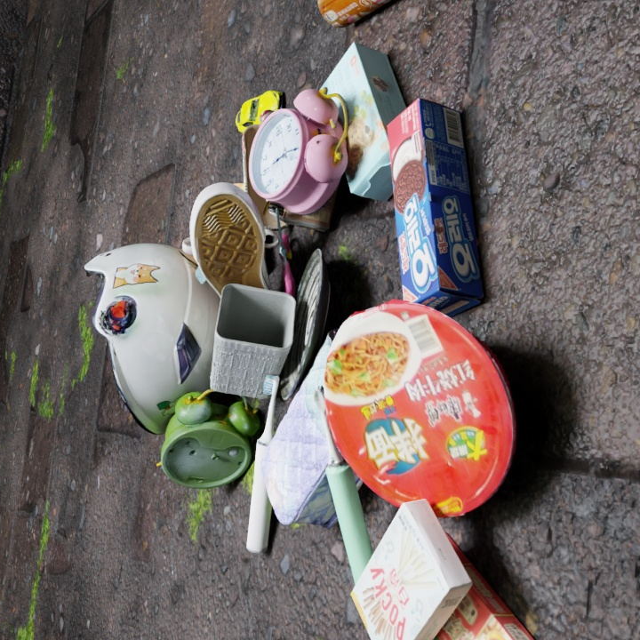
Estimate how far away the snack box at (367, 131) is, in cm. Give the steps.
Endpoints: (350, 45), (391, 196)
Physical size ≈ 17.5 cm
Size in pixels = sqrt((391 - 350)^2 + (196 - 45)^2) = 156 px
Focal length ≈ 820 px
Distance from the camera = focal length * physical size / size in pixels = 820 * 17.5 / 156 = 92.0 cm
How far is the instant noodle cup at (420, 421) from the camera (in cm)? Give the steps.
Endpoints: (396, 299), (396, 506)
Physical size ≈ 18.2 cm
Size in pixels = 506 - 299 = 207 px
Distance from the camera = focal length * physical size / size in pixels = 820 * 18.2 / 207 = 72.1 cm
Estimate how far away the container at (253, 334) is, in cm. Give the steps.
Endpoints: (262, 288), (244, 397)
Physical size ≈ 13.5 cm
Size in pixels = sqrt((262 - 244)^2 + (397 - 288)^2) = 110 px
Distance from the camera = focal length * physical size / size in pixels = 820 * 13.5 / 110 = 100.6 cm
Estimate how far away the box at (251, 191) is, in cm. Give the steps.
Endpoints: (248, 126), (265, 227)
Physical size ≈ 13.5 cm
Size in pixels = sqrt((265 - 248)^2 + (227 - 126)^2) = 102 px
Distance from the camera = focal length * physical size / size in pixels = 820 * 13.5 / 102 = 108.5 cm
